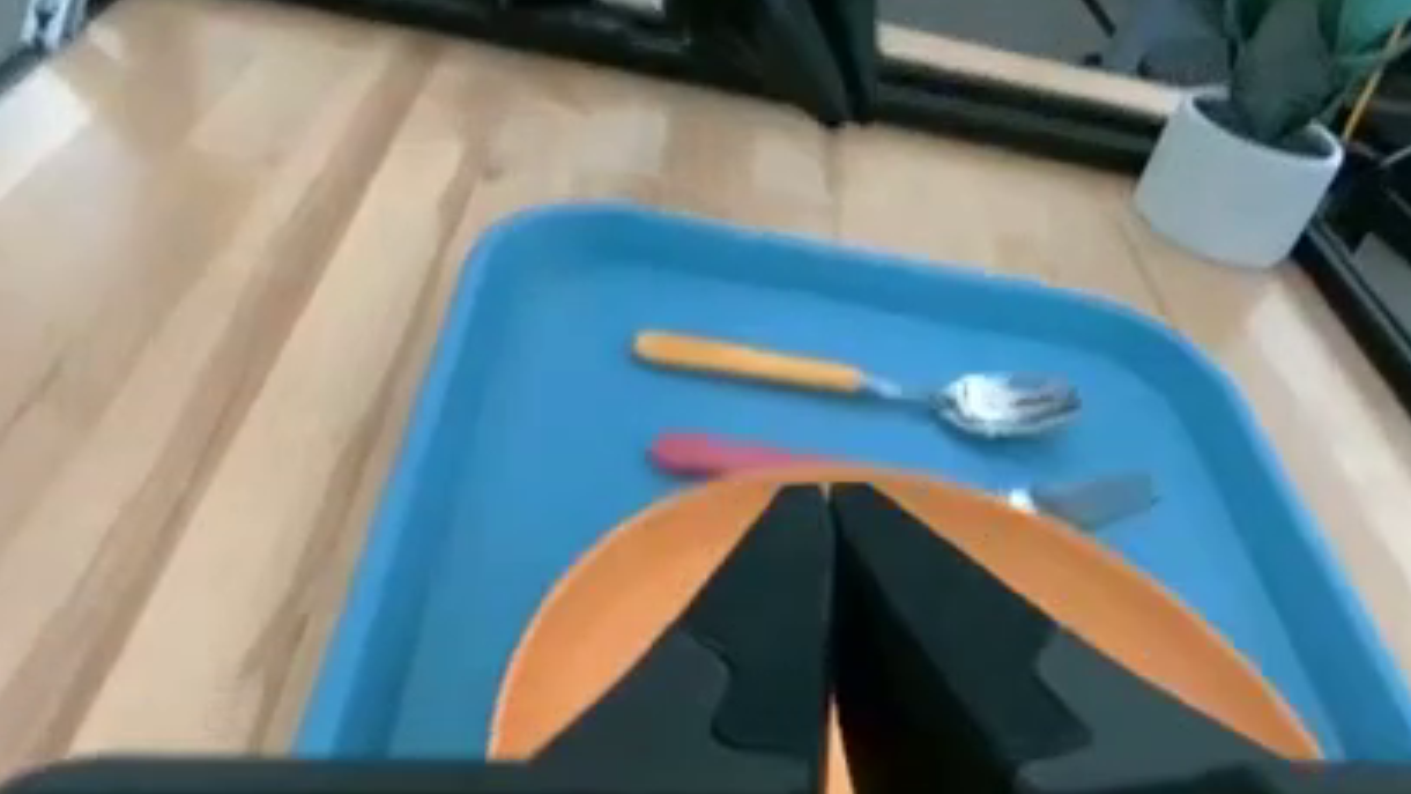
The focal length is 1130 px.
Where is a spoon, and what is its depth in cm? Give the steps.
Pixel: (996, 403)
Endpoints: (660, 365), (1074, 412)
Size in the image = √((1074 - 660)² + (412 - 365)²) = 417 px
True size ≈ 17.2 cm
Distance from the camera = focal length × true size / size in the image = 1130 × 17.2 / 417 = 46.6 cm
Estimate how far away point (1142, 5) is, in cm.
274.9
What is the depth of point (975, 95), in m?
0.72
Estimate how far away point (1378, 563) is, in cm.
45.3
